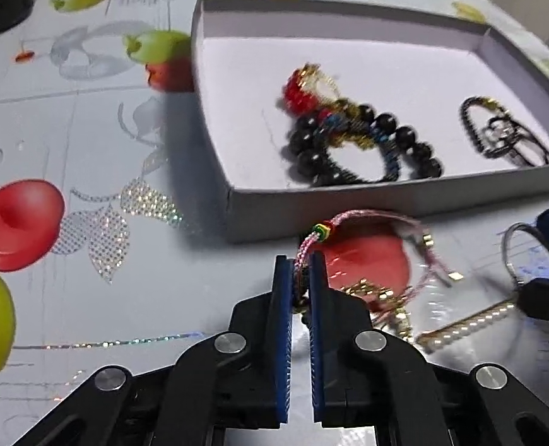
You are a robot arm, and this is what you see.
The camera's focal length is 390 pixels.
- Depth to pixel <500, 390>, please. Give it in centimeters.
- The camera is 6 cm from pixel <500, 390>.
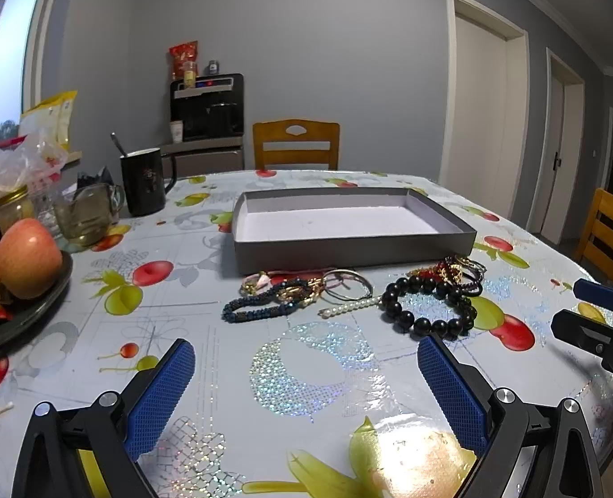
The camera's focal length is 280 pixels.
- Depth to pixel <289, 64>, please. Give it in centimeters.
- The camera is 126 cm from pixel <289, 64>.
